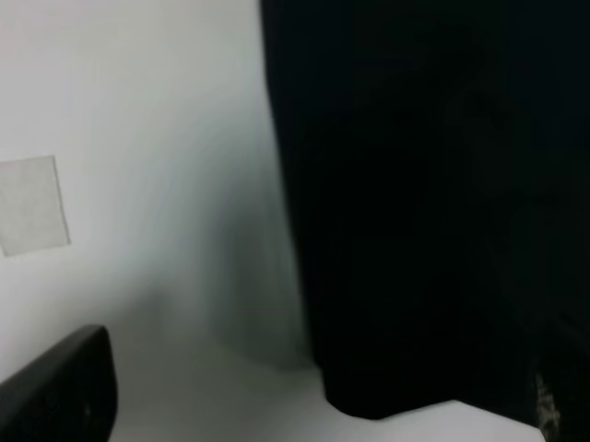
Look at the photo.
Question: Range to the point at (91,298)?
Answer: The distance between the lens and the point at (91,298) is 188 mm.

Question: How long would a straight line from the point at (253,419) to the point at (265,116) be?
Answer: The Euclidean distance from the point at (253,419) to the point at (265,116) measures 116 mm.

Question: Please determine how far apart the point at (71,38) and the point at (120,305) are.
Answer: distance from the point at (71,38) to the point at (120,305) is roughly 90 mm

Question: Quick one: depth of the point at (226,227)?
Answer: The point at (226,227) is at a depth of 211 mm.

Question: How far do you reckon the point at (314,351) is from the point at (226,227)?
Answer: The Euclidean distance from the point at (314,351) to the point at (226,227) measures 61 mm.

